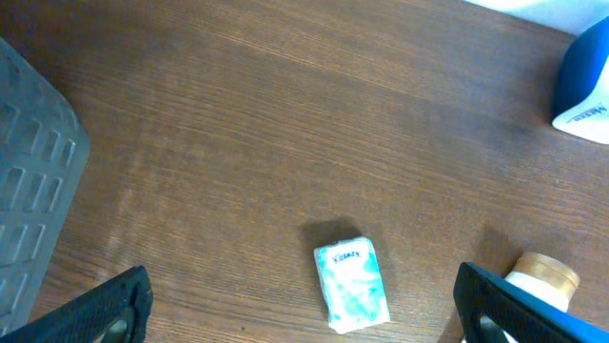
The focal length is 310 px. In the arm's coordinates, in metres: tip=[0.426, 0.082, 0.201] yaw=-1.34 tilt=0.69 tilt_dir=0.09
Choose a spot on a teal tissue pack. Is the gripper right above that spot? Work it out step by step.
Teal tissue pack: at (345, 260)
Going straight down, the gripper lands at: (279, 254)
Offset right in the image ≈ 0.059 m
Offset up in the image ≈ -0.004 m
Image right, in the arm's axes = (cos(yaw), sin(yaw)) = (cos(-1.34), sin(-1.34)) = (0.229, -0.973)
Image up, in the arm's axes = (-sin(yaw), cos(yaw)) = (0.973, 0.229)
Move = offset right × image right + offset up × image up = 0.059 × (0.229, -0.973) + (-0.004) × (0.973, 0.229) = (0.010, -0.058) m
Target = tip + move = (0.426, 0.082) + (0.010, -0.058) = (0.436, 0.024) m
Length of the move = √(0.010² + (-0.058)²) = 0.059 m
Lined up (within 0.02 m)? 0.059 ≥ 0.02, so no
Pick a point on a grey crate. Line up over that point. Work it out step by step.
Grey crate: at (43, 134)
Going straight down, the gripper lands at: (279, 254)
Offset right in the image ≈ -0.170 m
Offset up in the image ≈ 0.083 m
Image right, in the arm's axes = (cos(yaw), sin(yaw)) = (cos(-1.34), sin(-1.34)) = (0.229, -0.973)
Image up, in the arm's axes = (-sin(yaw), cos(yaw)) = (0.973, 0.229)
Move = offset right × image right + offset up × image up = -0.170 × (0.229, -0.973) + 0.083 × (0.973, 0.229) = (0.042, 0.184) m
Target = tip + move = (0.426, 0.082) + (0.042, 0.184) = (0.468, 0.266) m
Length of the move = √(0.042² + 0.184²) = 0.189 m
Lined up before the move (within 0.02 m)? 0.189 ≥ 0.02, so no
